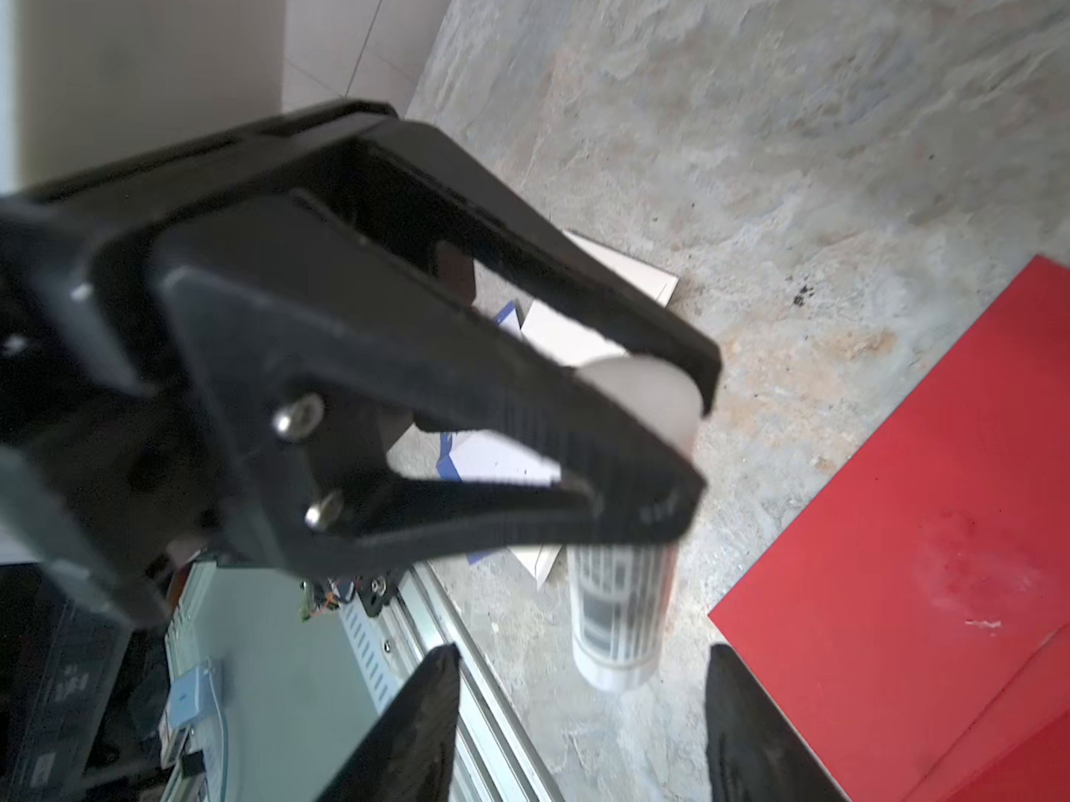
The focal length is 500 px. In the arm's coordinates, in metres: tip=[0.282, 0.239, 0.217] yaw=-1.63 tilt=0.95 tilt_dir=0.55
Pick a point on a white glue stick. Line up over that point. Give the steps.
White glue stick: pixel (621, 580)
Going straight down, the gripper lands at: (631, 653)
Error right in the picture: about 0.010 m
Error up in the picture: about 0.016 m
Picture right, in the arm's axes = (cos(yaw), sin(yaw)) = (cos(-1.63), sin(-1.63)) = (-0.059, -0.998)
Picture up, in the arm's axes = (-sin(yaw), cos(yaw)) = (0.998, -0.059)
Move = error right * picture right + error up * picture up = 0.010 * (-0.059, -0.998) + 0.016 * (0.998, -0.059) = (0.015, -0.011) m
Goal = tip + move = (0.282, 0.239) + (0.015, -0.011) = (0.297, 0.228) m
Distance to move = sqrt(0.015^2 + (-0.011)^2) = 0.019 m
Lined up to begin with (within 0.02 m)? 0.019 < 0.02, so yes
